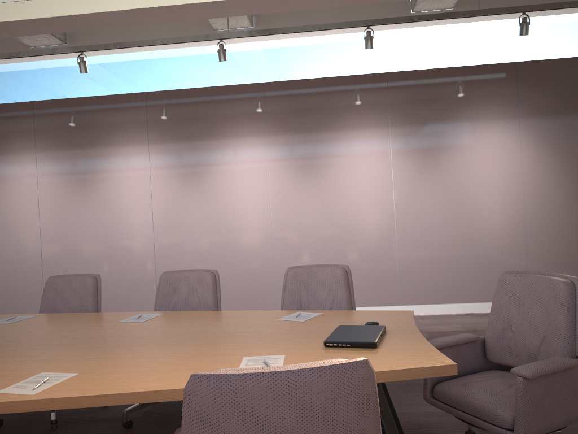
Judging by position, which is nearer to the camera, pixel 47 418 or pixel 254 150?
pixel 47 418

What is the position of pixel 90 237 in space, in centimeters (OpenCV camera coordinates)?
(-262, 26, 662)

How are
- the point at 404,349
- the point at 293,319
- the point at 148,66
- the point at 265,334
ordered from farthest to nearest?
the point at 148,66 → the point at 293,319 → the point at 265,334 → the point at 404,349

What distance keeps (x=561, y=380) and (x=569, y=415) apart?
16 cm

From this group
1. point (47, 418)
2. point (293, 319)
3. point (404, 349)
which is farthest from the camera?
point (47, 418)

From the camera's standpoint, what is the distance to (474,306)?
6.18 meters

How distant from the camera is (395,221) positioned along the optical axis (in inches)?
246

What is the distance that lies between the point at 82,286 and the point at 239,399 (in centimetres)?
303

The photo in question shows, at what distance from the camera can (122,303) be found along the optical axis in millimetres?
6582

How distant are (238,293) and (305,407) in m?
5.30

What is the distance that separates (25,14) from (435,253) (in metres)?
5.06

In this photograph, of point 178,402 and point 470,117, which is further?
point 470,117

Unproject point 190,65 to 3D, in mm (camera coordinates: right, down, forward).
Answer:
(-1341, -2055, 6814)

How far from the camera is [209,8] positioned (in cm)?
421

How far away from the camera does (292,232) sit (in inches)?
251

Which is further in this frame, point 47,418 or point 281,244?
point 281,244

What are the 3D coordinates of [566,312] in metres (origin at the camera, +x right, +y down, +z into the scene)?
(1.30, 0.45, 2.33)

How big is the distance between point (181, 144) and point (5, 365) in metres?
4.65

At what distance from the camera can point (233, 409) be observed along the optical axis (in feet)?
3.93

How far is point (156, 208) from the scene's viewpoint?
653 centimetres

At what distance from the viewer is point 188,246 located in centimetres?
650

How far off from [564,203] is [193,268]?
4.67 meters

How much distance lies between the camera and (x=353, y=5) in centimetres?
629
